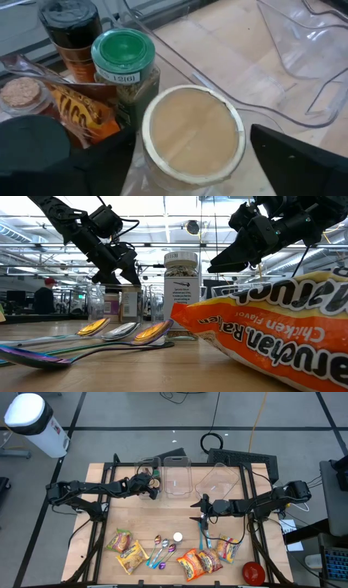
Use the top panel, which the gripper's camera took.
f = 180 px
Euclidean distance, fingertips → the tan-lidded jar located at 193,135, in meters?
0.007 meters
